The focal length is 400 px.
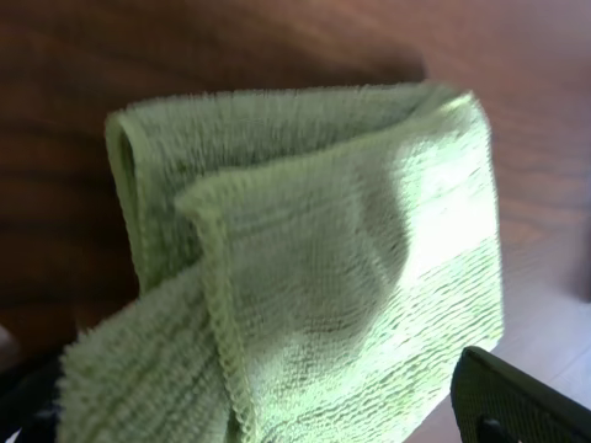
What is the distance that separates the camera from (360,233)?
10.0 cm

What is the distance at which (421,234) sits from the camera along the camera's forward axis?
0.122 m

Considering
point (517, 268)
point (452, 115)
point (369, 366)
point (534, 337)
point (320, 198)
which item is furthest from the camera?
point (534, 337)

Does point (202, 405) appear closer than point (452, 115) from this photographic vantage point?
Yes

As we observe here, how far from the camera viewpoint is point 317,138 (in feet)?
0.348

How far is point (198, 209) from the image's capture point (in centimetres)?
7.0

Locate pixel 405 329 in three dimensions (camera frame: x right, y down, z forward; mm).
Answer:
(33, 32, 122)

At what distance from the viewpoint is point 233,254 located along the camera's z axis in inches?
2.91

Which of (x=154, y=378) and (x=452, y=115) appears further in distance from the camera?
(x=452, y=115)

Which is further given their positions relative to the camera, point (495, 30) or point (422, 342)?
point (495, 30)

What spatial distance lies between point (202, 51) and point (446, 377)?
0.424 feet

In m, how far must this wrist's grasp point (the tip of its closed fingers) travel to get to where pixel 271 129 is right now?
0.056

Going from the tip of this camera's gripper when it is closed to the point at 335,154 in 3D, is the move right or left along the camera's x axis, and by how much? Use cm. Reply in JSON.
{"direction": "right", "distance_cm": 1.7}

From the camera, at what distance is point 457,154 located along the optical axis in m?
0.134

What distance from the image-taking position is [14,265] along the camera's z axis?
8.5cm

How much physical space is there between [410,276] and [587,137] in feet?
1.183

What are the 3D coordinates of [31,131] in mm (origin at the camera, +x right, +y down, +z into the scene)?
(-58, -20, 84)

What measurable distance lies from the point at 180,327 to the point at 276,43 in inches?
3.72

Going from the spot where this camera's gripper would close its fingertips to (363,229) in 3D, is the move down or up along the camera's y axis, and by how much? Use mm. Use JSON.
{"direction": "up", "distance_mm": 32}

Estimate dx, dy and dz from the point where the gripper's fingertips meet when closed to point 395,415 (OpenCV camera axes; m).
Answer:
(0.038, 0.025, 0.029)

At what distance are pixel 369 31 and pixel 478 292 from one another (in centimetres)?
10.6

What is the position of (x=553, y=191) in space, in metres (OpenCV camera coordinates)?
(0.209, -0.025, 0.338)

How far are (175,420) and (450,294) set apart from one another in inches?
4.00

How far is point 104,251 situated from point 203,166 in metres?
0.037

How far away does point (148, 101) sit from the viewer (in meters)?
0.101

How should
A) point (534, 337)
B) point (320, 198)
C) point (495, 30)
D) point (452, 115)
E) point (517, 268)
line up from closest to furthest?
point (320, 198) → point (452, 115) → point (495, 30) → point (517, 268) → point (534, 337)

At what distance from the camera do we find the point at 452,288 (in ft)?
0.457
